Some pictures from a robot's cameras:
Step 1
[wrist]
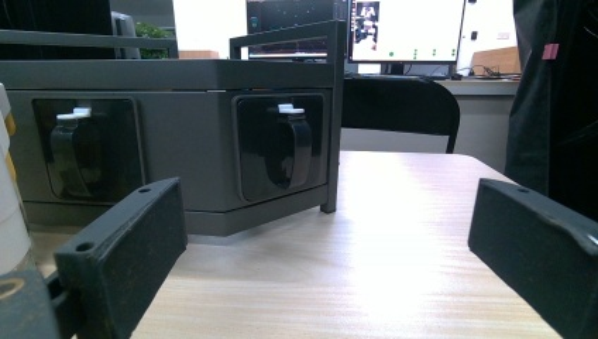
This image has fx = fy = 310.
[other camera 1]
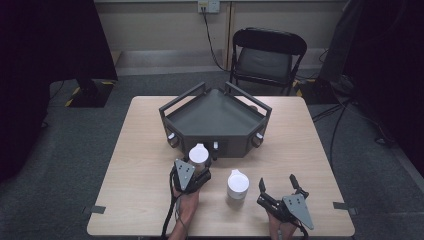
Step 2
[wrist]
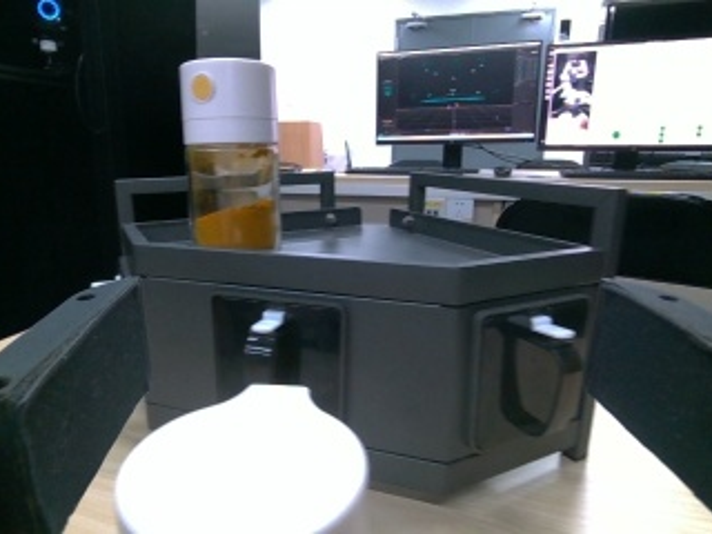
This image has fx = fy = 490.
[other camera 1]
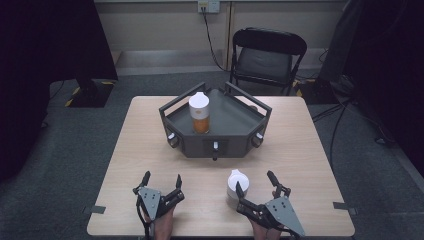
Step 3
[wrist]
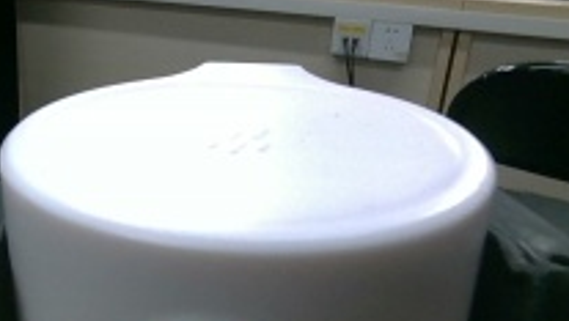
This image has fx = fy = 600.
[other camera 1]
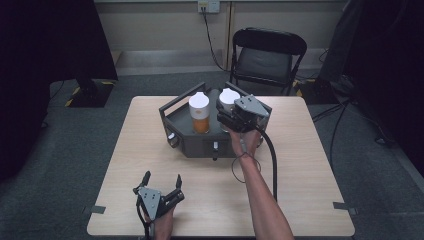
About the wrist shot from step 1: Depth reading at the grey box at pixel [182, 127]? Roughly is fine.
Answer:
about 16 cm
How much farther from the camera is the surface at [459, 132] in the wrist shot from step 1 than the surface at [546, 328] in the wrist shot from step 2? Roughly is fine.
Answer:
133 cm
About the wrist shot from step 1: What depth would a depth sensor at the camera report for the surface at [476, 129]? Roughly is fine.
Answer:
about 151 cm
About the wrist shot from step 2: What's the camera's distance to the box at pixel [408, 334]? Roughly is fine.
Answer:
about 20 cm
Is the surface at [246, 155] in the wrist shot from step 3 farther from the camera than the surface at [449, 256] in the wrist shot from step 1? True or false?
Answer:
false
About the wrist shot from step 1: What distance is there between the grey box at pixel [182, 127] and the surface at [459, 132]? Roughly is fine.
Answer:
about 163 cm
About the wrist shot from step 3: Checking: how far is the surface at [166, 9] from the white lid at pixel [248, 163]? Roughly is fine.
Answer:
about 153 cm
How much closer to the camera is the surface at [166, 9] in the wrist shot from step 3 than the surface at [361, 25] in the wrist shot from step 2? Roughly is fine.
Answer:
230 cm
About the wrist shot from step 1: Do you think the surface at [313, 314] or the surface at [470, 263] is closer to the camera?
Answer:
the surface at [313, 314]
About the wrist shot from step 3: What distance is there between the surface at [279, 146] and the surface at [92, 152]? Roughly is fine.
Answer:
about 2 cm
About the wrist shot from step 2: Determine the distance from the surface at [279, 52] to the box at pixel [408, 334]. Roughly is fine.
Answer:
about 435 cm
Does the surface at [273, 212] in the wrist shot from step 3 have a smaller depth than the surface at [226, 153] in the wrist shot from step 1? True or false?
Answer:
true
